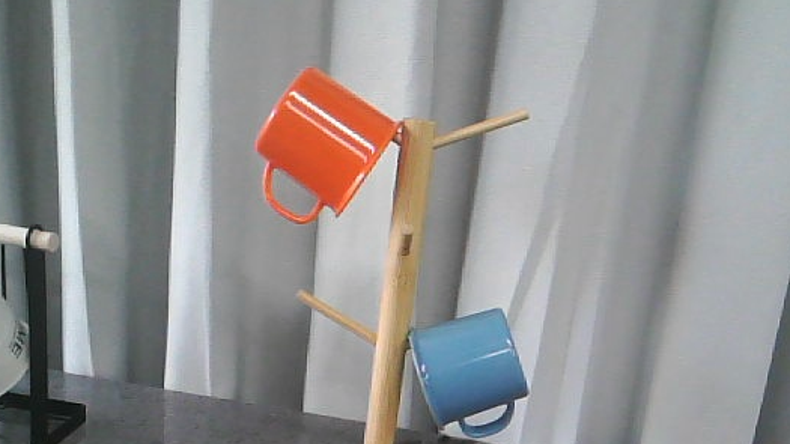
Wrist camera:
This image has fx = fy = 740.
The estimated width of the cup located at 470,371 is 0.068 metres.
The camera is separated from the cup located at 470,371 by 0.491 metres.
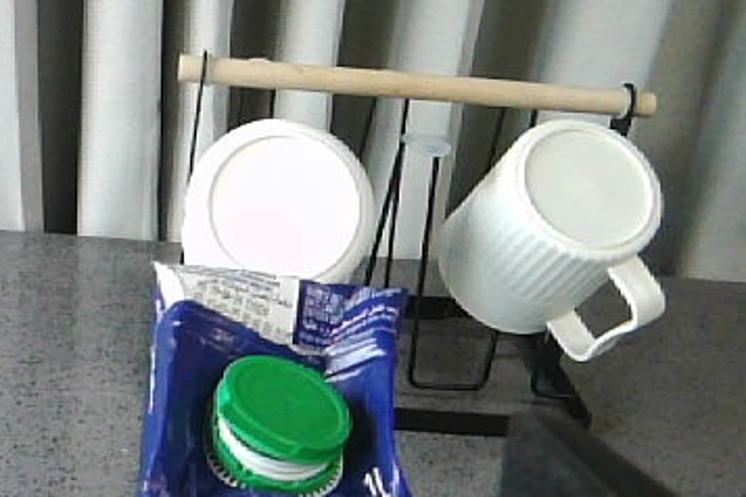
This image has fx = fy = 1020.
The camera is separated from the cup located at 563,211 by 0.465 metres.
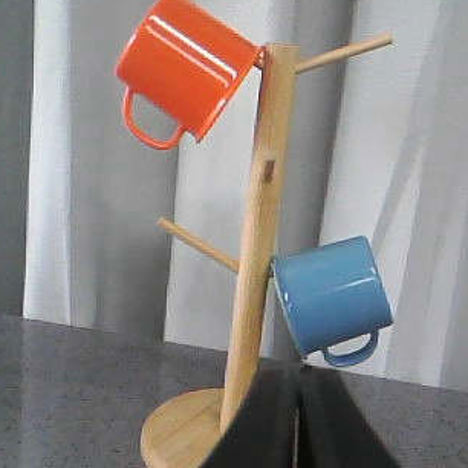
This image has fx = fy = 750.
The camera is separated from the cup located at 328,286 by 0.492 metres.
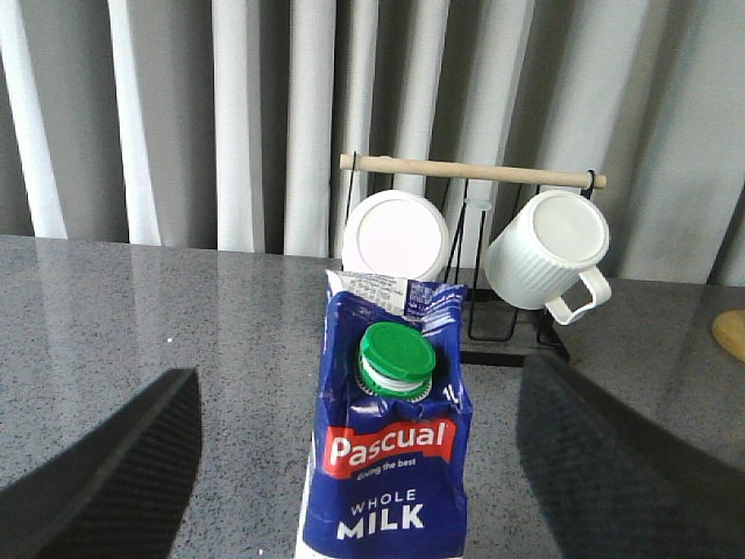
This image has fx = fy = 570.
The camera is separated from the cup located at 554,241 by 0.466 metres.
